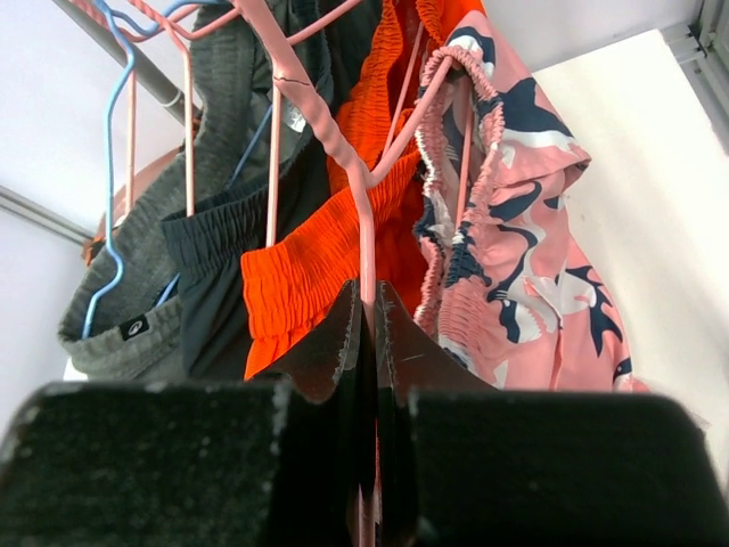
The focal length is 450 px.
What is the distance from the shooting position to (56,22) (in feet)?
1.725

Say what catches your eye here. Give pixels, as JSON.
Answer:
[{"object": "pink hanger", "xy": [362, 222]}]

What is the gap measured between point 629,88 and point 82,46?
74.4 centimetres

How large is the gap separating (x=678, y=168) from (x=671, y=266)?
14.2 centimetres

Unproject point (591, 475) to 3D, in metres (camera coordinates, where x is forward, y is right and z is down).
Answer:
(0.030, 0.015, 0.014)

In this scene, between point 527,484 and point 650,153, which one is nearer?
point 527,484

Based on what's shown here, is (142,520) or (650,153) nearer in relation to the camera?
(142,520)

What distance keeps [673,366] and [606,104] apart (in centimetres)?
39.3

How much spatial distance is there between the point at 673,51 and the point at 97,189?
92.0 centimetres

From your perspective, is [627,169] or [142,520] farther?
[627,169]

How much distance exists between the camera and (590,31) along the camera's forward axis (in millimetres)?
593

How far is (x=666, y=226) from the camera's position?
530mm

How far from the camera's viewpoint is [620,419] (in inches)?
1.28

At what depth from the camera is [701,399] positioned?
43.9 cm

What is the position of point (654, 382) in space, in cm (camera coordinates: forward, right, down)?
(46.2, 29.8, 11.1)

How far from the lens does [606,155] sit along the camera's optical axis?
0.608 metres

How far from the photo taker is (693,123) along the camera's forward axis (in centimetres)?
57.7

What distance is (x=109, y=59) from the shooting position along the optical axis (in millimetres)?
570
